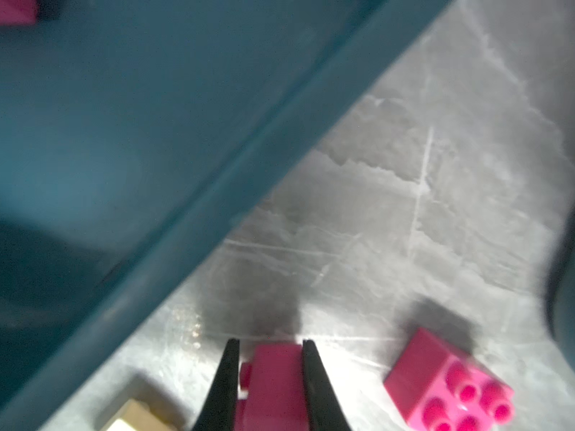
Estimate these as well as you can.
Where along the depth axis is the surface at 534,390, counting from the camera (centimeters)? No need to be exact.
12

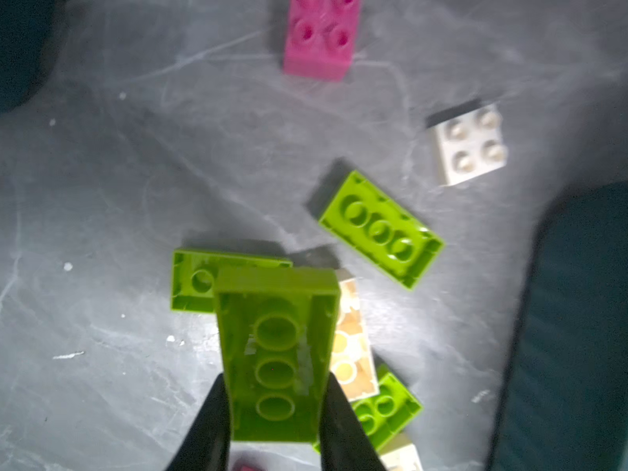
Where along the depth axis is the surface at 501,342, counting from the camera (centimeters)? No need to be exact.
18

